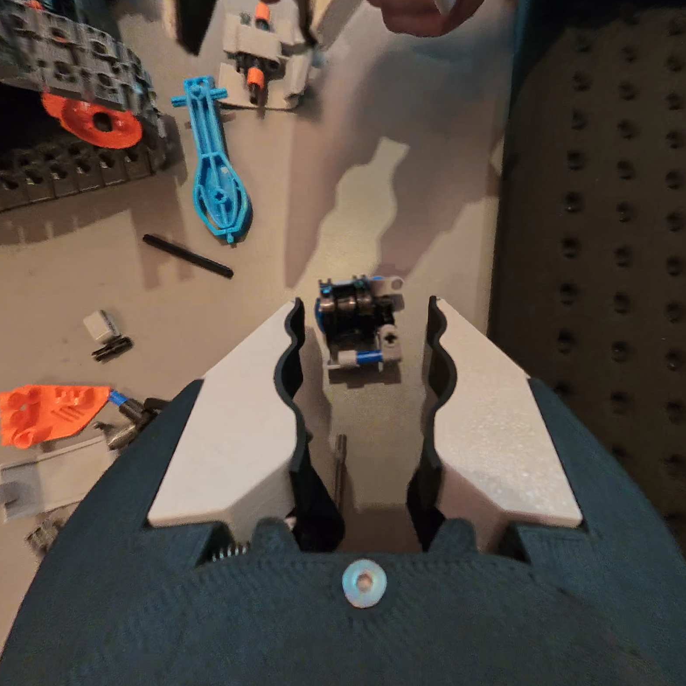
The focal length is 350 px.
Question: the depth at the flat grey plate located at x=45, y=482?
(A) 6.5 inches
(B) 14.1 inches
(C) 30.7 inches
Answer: A

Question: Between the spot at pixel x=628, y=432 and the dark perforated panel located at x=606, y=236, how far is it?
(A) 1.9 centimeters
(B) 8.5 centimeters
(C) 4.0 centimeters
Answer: B

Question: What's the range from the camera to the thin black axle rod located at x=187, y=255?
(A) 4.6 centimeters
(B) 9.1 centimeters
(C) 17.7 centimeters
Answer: C

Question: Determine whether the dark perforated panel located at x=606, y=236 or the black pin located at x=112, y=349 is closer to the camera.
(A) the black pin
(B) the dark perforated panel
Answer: B

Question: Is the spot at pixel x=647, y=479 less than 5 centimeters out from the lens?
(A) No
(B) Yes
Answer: A

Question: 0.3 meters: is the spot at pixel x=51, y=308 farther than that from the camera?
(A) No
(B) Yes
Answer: A

